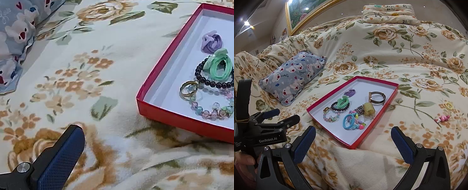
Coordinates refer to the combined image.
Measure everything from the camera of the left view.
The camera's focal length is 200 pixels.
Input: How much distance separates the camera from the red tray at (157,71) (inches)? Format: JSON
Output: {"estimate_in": 9.8}
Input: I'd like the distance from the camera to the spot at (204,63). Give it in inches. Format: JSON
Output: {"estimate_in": 10.1}
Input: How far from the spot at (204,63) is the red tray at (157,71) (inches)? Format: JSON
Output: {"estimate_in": 2.9}
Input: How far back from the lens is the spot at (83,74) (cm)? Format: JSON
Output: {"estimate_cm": 35.2}
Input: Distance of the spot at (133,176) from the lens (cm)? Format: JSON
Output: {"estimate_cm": 19.3}
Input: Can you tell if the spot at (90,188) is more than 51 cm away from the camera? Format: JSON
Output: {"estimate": false}
